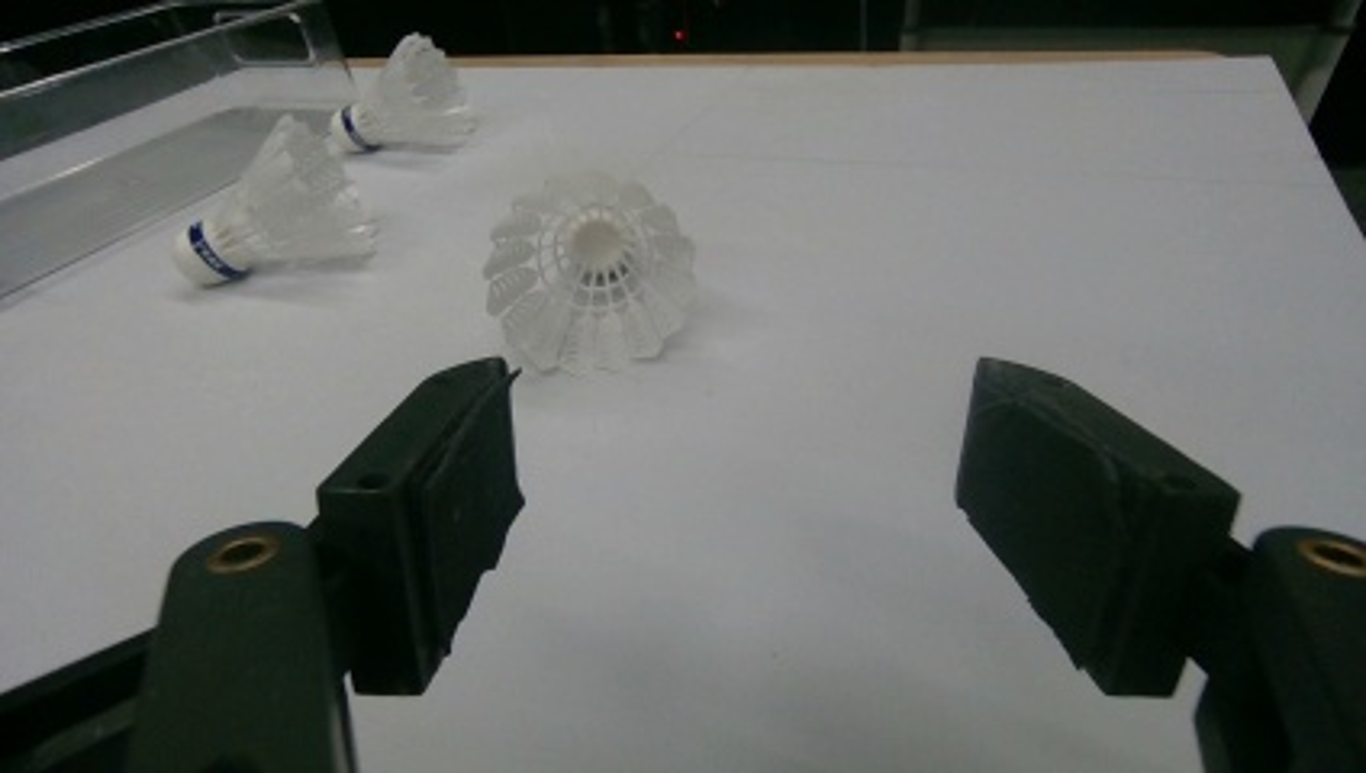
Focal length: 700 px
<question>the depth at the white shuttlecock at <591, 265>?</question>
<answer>I'd say 22.1 cm.</answer>
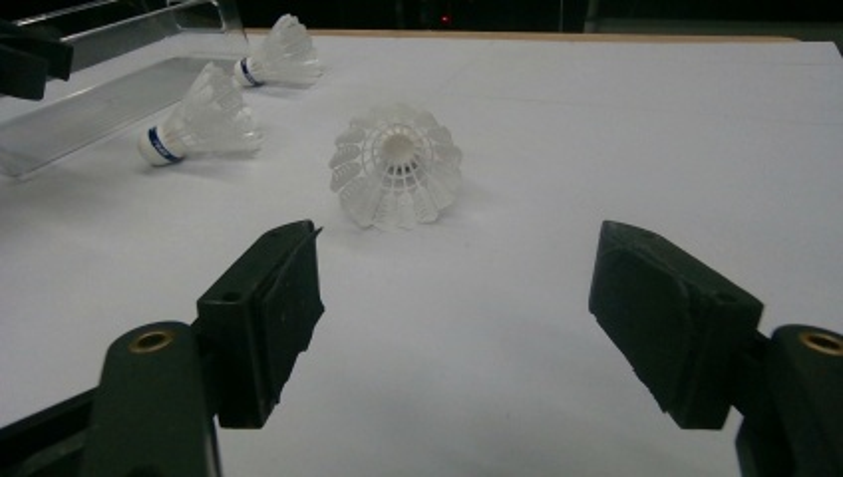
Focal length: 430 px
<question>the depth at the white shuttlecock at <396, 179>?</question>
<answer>I'd say 22.2 cm.</answer>
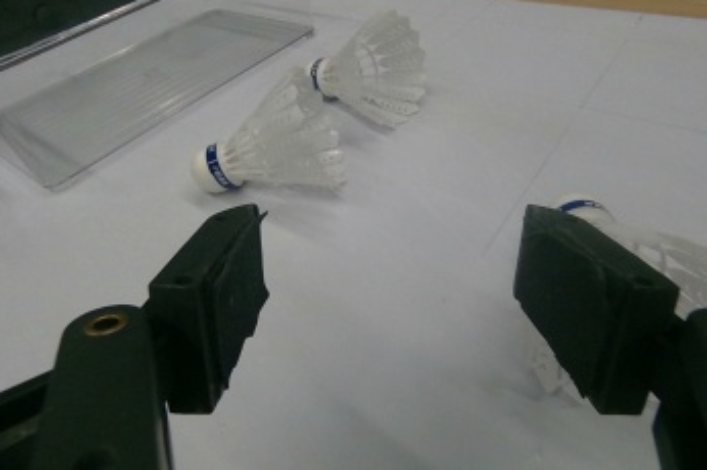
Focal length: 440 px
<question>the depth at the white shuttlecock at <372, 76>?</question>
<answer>I'd say 27.5 cm.</answer>
